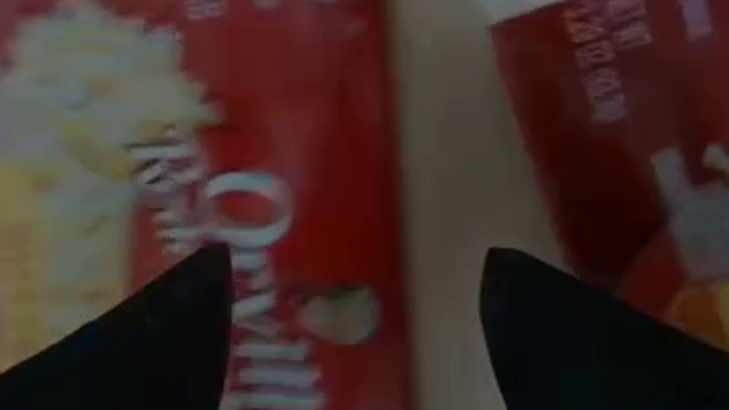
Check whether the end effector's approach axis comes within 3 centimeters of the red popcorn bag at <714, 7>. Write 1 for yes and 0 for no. 0
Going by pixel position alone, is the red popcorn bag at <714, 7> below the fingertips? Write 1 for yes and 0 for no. 0
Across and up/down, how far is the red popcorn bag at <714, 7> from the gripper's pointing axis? right by 5.4 centimeters and up by 4.4 centimeters
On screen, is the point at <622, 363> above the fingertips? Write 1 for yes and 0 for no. 0
